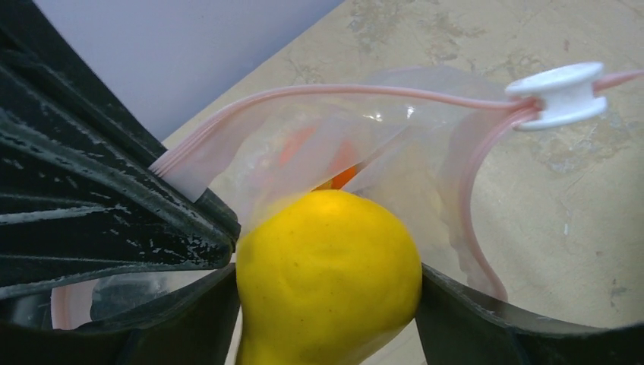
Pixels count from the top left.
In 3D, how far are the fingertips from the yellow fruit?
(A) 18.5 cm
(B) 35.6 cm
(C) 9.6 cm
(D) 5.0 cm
D
